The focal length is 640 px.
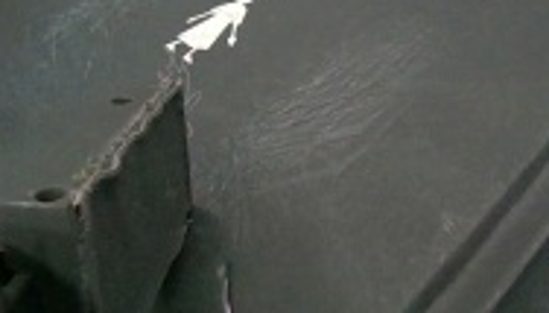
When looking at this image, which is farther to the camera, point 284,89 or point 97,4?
point 97,4

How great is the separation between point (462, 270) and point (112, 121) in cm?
5.3

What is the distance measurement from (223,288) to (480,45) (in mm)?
66

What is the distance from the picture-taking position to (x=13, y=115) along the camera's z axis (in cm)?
12.6

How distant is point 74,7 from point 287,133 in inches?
2.67

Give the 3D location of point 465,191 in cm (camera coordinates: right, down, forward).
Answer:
(3.0, 0.6, 9.9)

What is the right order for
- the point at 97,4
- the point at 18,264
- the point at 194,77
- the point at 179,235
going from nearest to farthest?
the point at 18,264, the point at 179,235, the point at 194,77, the point at 97,4

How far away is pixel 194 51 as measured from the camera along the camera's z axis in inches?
4.94

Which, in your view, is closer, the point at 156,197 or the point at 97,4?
the point at 156,197

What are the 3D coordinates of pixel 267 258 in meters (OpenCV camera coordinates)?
(-0.001, 0.016, 0.100)

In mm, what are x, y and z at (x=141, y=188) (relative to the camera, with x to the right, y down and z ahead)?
(-15, 4, 78)

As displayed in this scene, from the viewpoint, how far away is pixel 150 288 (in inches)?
3.17

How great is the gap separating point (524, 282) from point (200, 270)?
0.153 ft

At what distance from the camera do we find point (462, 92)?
0.110m

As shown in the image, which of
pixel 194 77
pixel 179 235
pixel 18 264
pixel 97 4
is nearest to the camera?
pixel 18 264

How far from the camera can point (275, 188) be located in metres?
0.108

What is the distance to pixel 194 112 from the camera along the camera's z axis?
11.3cm

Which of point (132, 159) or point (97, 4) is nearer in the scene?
point (132, 159)

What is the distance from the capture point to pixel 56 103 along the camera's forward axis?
11.9cm

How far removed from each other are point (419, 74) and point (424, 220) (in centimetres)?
3.1

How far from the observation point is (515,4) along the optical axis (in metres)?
0.121

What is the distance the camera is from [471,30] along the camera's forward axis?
0.119 meters
